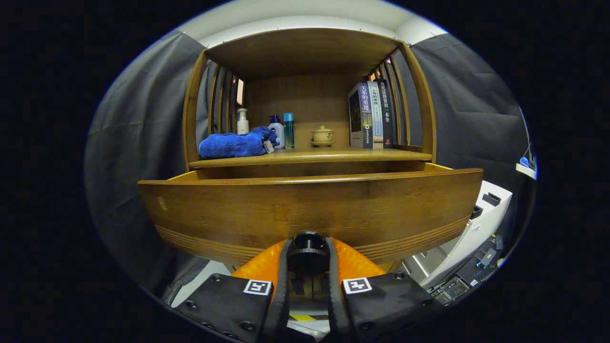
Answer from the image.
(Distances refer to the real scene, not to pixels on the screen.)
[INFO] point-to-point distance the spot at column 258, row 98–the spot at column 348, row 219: 26.2 inches
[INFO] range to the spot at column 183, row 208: 5.5 inches
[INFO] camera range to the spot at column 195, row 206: 5.4 inches
